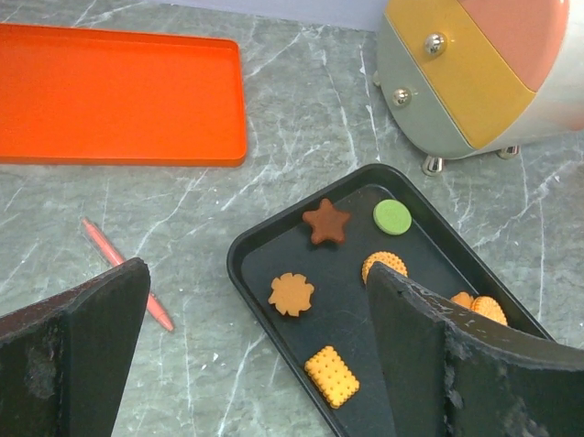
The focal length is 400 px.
Prompt: Figure out whether the baking tray at column 77, row 95 lies left or right of the hand.
Response: left

Prompt: I need to know whether the star is less than 6.6 in from the hand's fingertips. Reply YES or NO.
Response: NO.

Prompt: The gripper tips — how far from the orange cookie at column 488, row 303 in inches? Roughly is fine. Digits only.
Response: 14

Prompt: In this image, how far are the gripper's fingertips from the green round in inches? Roughly is fine. Digits only.
Response: 13

